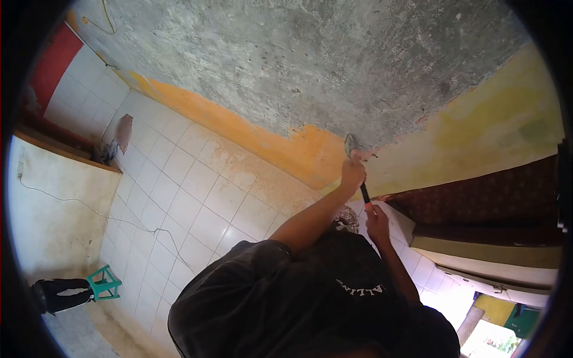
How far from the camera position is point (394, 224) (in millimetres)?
1475

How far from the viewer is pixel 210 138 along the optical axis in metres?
1.55

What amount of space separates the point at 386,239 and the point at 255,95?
0.62m

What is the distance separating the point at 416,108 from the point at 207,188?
1.54 metres

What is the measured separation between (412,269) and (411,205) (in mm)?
721

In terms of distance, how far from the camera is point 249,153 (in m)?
1.51

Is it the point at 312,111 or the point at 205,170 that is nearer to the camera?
the point at 312,111

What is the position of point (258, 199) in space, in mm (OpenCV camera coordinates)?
(-247, 114, 1437)

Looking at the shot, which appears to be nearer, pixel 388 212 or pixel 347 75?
pixel 347 75

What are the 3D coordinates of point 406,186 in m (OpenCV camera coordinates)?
(0.427, 0.005, 0.576)

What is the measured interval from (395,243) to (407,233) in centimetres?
15.4

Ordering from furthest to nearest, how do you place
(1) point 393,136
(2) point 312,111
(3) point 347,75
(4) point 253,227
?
(4) point 253,227
(2) point 312,111
(1) point 393,136
(3) point 347,75

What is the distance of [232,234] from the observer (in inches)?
55.76

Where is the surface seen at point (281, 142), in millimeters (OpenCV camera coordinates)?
(-42, -209, 880)

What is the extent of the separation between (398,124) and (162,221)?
72.47 inches

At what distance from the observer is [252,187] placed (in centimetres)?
147.4

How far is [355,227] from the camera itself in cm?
142.3

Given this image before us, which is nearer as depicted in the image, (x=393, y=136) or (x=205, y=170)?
(x=393, y=136)

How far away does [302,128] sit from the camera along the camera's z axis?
634 millimetres

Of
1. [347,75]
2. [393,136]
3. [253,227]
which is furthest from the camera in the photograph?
[253,227]

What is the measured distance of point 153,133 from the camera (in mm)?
1522

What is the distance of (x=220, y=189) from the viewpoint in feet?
4.82

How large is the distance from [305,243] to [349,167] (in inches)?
9.73
